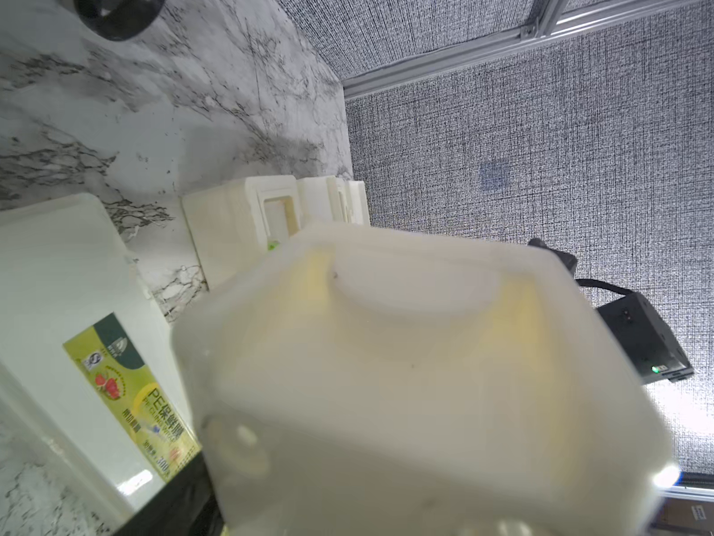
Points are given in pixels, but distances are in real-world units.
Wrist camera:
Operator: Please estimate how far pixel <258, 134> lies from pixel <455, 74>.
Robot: ~0.566 metres
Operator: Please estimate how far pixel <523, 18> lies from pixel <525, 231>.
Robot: ~0.423 metres
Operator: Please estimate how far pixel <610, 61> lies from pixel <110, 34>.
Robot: ~0.867 metres
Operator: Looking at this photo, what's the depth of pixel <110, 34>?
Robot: It's roughly 0.193 metres from the lens.
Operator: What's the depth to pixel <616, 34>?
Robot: Pixel <616, 34> sits about 0.628 metres away.
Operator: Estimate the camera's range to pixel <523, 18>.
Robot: I'd say 0.637 metres.
